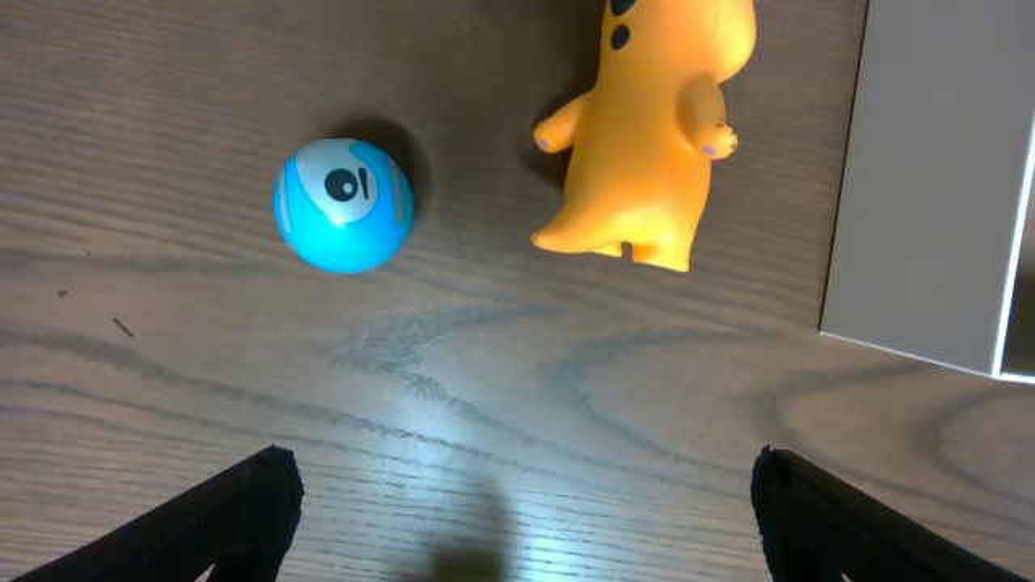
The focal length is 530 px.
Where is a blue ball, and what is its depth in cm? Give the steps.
Position in the image: (343, 194)
Edge pixels: (274, 206), (413, 206)
Apparent size = 413 − 274 = 139 px
Physical size ≈ 5.6 cm
Depth = focal length × physical size / apparent size = 530 × 5.6 / 139 = 21.4 cm
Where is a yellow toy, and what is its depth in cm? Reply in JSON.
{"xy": [644, 128], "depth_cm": 20.9}
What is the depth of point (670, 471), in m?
0.285
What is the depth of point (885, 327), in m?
0.244
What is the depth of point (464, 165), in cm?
26.6
